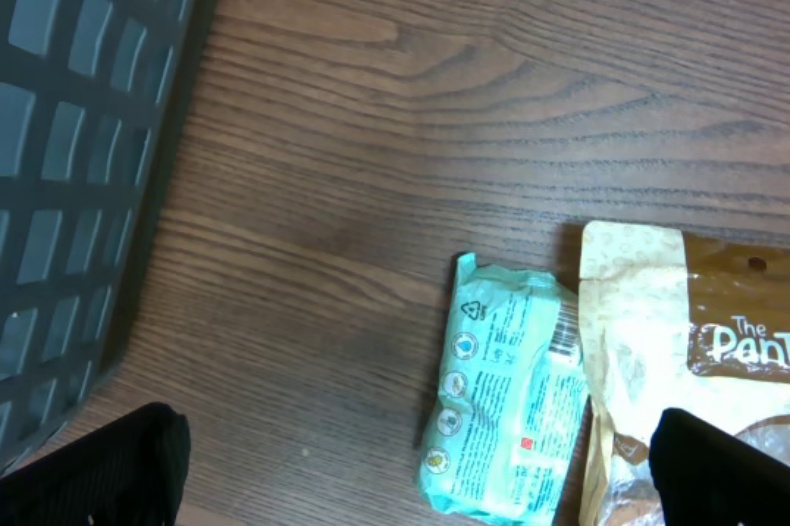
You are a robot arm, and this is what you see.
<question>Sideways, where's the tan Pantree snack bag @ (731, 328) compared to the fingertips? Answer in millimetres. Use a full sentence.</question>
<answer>The lateral move that lines the hand up with the tan Pantree snack bag @ (731, 328) is 131 mm right.</answer>
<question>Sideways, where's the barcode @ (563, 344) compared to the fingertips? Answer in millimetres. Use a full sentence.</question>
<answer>The lateral move that lines the hand up with the barcode @ (563, 344) is 72 mm right.</answer>
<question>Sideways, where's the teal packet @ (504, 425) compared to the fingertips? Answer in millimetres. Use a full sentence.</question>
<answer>The lateral move that lines the hand up with the teal packet @ (504, 425) is 44 mm right.</answer>
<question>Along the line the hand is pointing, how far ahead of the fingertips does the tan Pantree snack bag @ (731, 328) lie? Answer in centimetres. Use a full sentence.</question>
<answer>Projected onto the approach axis, the distance from the fingertips to the tan Pantree snack bag @ (731, 328) comes to 9.1 cm.</answer>
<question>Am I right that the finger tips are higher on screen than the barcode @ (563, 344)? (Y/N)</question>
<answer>N.</answer>
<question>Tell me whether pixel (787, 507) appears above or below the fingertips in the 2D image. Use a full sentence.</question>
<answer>In the 2D image, pixel (787, 507) is below the fingertips.</answer>
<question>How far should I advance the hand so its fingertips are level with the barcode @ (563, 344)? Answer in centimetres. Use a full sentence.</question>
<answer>The forward offset of the barcode @ (563, 344) from the gripper's fingertips along the gripper's pointing direction is 11.6 cm.</answer>
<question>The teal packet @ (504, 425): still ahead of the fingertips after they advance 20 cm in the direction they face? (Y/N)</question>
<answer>N</answer>
